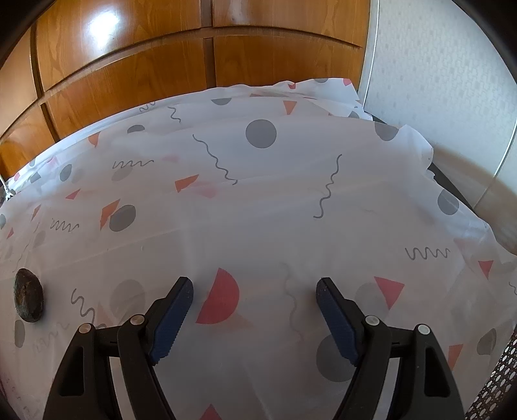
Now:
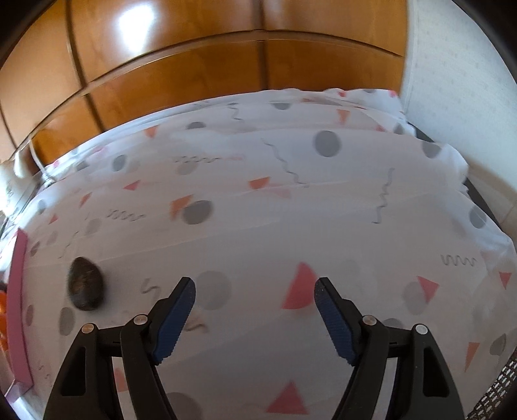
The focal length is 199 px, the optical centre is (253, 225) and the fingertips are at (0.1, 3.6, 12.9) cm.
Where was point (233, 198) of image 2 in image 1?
[156, 201]
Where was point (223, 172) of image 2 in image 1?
[153, 174]
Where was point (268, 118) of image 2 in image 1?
[205, 114]
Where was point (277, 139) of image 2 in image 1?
[208, 134]
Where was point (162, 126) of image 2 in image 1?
[105, 132]
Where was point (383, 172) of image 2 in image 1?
[329, 161]
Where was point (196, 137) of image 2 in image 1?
[134, 141]
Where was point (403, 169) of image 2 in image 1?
[353, 155]
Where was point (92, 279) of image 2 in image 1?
[30, 290]
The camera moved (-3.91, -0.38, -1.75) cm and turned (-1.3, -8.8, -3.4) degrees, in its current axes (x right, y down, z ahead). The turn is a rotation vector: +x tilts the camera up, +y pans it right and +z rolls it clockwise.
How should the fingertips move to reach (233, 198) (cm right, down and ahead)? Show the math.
Match in image 1: (156, 201)
Lens distortion: too large to triangulate
Depth ≈ 19.2 cm
Right of the camera = (x - centre x) × depth / focal length = (233 - 253) × 19.2 / 199 = -1.9 cm
Down from the camera = (y - centre y) × depth / focal length = (198 - 225) × 19.2 / 199 = -2.6 cm
From the fingertips = (right, down, depth) - fingertips = (-1.9, -2.6, 19.2) - (0.1, 3.6, 12.9) = (-2.0, -6.2, 6.3) cm
If I closed now, would that point be between the fingertips? no
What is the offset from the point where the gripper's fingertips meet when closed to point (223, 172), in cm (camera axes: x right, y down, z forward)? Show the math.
Match in image 1: (153, 174)
Lens distortion: too large to triangulate
Depth ≈ 22.1 cm
Right of the camera ≈ -3.5 cm
Down from the camera ≈ -6.1 cm
From the fingertips = (right, down, depth) - fingertips = (-3.5, -6.1, 22.1) - (0.1, 3.6, 12.9) = (-3.6, -9.7, 9.2) cm
If I closed now, would that point be between the fingertips? no
